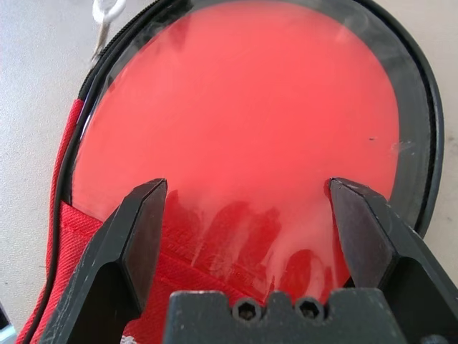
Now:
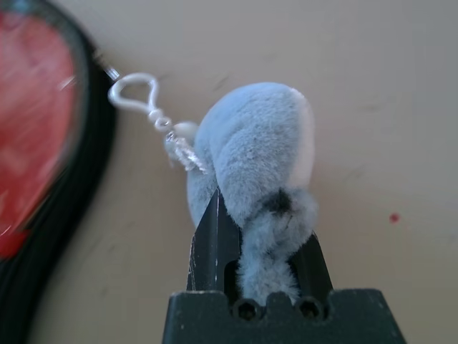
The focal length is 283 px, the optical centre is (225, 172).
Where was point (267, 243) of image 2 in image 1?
out of view
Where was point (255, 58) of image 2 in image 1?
out of view
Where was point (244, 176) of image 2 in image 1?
out of view
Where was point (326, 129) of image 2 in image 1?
out of view
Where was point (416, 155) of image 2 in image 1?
out of view
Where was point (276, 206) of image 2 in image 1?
moved
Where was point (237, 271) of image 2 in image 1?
moved
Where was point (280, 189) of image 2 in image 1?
out of view
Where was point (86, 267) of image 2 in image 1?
out of view
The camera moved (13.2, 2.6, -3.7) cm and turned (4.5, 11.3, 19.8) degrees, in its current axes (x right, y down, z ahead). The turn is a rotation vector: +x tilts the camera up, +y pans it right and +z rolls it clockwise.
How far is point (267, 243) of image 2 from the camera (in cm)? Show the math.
In image 1: out of view, so can't triangulate
Depth: about 8.3 cm
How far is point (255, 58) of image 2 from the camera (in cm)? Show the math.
In image 1: out of view, so can't triangulate
Depth: about 17.1 cm
